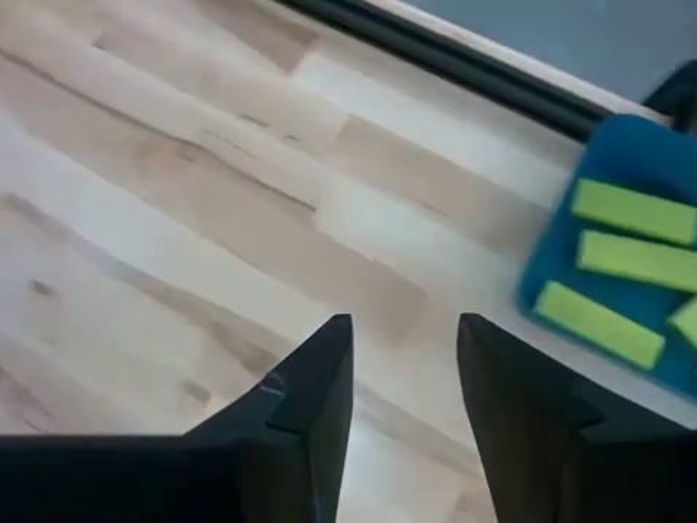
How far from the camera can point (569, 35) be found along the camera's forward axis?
1.183 meters

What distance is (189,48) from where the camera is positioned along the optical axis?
372mm

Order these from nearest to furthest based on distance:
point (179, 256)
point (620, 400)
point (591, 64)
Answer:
1. point (620, 400)
2. point (179, 256)
3. point (591, 64)

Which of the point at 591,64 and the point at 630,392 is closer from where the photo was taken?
the point at 630,392

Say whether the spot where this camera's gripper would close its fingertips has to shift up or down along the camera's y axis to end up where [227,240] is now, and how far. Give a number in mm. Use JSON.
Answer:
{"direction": "up", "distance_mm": 33}

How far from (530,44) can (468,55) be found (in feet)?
3.441

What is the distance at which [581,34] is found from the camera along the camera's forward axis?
118.0 cm

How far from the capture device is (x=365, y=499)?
30.2cm

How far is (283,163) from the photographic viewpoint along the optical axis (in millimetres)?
345

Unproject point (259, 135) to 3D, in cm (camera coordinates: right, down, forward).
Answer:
(-6.5, -9.3, 35.1)

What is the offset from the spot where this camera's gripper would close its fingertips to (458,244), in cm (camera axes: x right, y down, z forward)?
(5.9, -2.9, 20.9)

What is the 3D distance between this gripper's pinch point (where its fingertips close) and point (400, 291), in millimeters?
211

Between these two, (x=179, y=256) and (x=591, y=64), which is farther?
(x=591, y=64)

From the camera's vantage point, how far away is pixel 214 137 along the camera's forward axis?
0.357m

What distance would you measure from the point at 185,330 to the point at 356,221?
0.142 meters

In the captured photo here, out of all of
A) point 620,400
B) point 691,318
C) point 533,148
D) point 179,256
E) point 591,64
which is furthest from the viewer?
point 591,64

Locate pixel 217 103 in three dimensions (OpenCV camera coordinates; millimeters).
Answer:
(-99, -119, 361)

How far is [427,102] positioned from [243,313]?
19.9cm

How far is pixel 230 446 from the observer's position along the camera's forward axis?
0.115 ft

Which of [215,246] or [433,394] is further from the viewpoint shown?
[215,246]

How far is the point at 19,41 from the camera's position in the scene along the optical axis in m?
0.396

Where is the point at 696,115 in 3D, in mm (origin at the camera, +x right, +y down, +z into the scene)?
(208, -88, 269)

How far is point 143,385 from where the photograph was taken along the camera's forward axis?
0.335 m

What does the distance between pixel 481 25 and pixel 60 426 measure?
1.278 m

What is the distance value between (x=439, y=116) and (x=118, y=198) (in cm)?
24.5

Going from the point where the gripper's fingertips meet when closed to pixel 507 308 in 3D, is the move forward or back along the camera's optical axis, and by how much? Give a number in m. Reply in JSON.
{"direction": "forward", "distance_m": 0.198}

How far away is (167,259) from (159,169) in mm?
70
